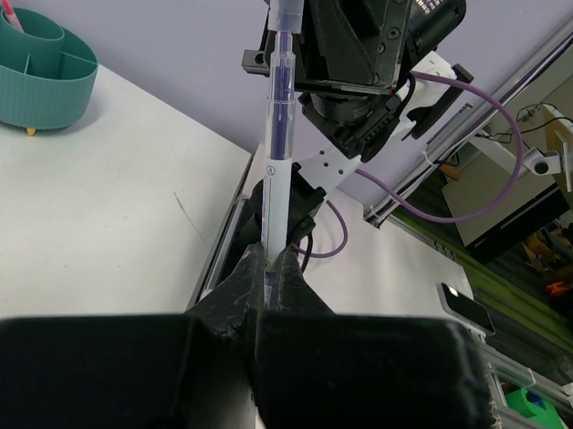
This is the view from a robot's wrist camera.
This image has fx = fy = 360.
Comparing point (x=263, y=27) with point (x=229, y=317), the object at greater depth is point (x=263, y=27).
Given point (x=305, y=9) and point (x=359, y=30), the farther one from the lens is point (x=359, y=30).
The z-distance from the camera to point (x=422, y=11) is 9.5 inches.
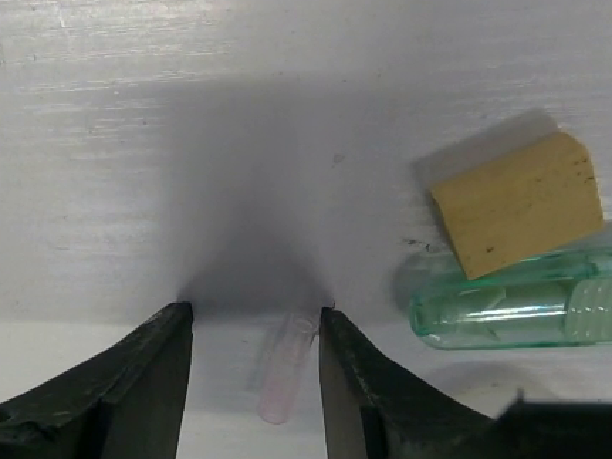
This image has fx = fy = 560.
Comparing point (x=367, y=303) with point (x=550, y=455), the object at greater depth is point (x=367, y=303).
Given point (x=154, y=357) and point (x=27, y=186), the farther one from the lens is point (x=27, y=186).
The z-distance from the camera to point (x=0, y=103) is 4.8 inches.
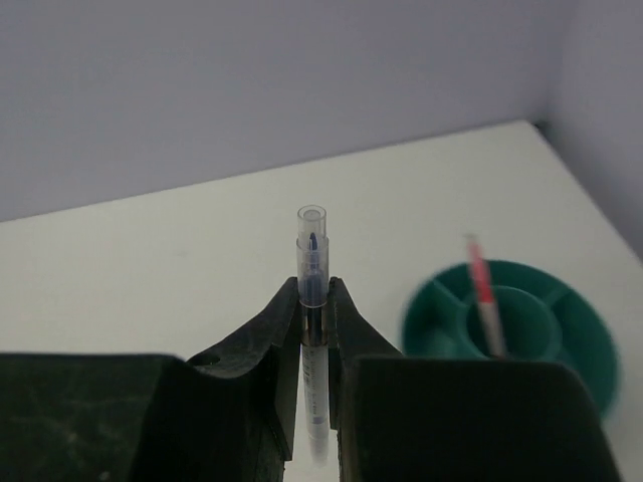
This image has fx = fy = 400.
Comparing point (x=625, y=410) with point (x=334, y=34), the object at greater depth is point (x=334, y=34).
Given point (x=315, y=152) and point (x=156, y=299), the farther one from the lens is point (x=315, y=152).
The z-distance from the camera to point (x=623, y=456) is 12.1 inches.
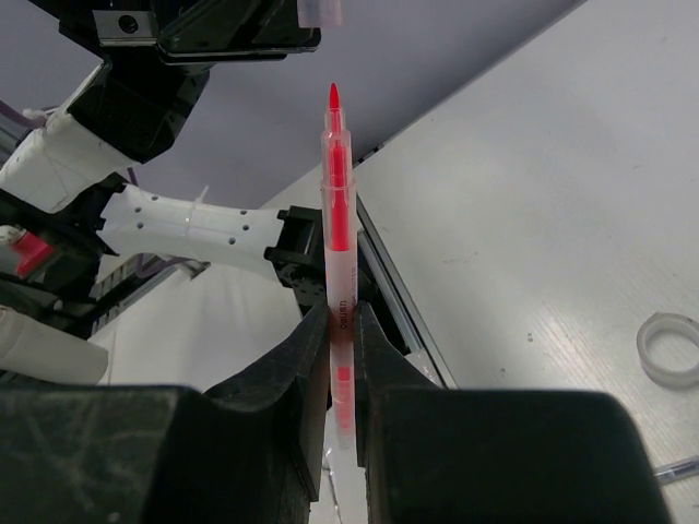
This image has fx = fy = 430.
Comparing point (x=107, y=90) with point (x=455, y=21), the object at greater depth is point (x=455, y=21).
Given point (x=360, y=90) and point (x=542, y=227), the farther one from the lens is point (x=360, y=90).
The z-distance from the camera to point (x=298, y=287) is 17.1 inches.
